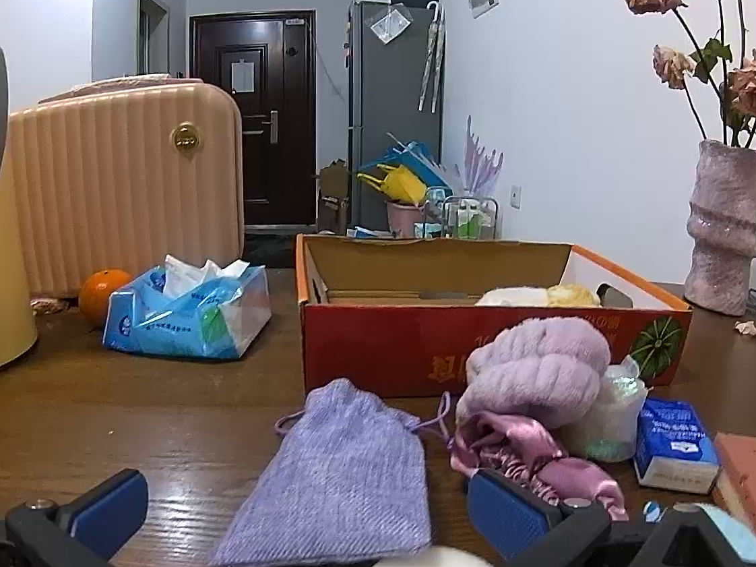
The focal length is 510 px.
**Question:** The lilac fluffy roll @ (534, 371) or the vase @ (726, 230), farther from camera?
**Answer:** the vase

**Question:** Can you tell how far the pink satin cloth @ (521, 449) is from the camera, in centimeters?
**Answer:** approximately 21.9 cm

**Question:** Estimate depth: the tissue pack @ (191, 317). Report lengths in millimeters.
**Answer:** approximately 402 mm

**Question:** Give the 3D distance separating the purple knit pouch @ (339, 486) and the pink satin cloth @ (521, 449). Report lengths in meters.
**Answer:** approximately 0.088 m

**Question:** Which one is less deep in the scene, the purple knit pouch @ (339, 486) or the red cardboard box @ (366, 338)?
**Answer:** the purple knit pouch

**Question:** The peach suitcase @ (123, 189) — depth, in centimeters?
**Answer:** approximately 48.4 cm

